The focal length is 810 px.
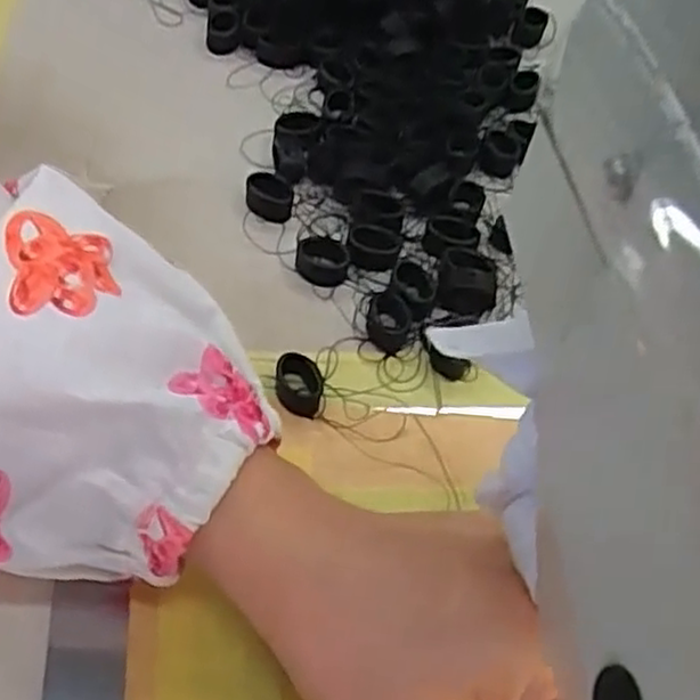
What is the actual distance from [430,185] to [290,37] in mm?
112

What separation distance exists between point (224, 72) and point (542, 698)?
309 mm

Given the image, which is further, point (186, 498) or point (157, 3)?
point (157, 3)

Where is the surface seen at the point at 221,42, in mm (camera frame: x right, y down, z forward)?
(-60, -139, 393)

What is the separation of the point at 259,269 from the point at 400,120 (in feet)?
0.34

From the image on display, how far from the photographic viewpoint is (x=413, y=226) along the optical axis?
342mm

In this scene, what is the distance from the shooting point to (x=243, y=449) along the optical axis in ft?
0.66

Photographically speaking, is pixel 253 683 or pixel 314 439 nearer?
pixel 253 683

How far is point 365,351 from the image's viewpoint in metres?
0.29

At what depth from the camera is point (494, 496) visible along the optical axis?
0.18 meters

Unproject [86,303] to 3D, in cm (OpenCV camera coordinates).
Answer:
(-6.3, -1.1, 19.3)

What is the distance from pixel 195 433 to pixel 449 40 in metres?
0.27

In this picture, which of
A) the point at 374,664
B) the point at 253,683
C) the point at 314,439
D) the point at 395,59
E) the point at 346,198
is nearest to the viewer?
the point at 374,664

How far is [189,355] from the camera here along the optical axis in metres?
0.21

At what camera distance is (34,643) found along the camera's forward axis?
21.7 centimetres

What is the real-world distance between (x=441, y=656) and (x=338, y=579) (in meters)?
0.03

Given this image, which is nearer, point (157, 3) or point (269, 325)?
point (269, 325)

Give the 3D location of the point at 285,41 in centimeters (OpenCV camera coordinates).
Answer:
(-3.1, -13.7, 38.9)

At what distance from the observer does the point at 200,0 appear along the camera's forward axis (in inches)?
15.94

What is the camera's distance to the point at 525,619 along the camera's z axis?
6.99 inches

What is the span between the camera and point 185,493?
7.50 inches

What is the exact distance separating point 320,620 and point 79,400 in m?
0.08

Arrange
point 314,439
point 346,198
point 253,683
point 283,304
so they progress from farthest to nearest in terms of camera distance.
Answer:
point 346,198
point 283,304
point 314,439
point 253,683
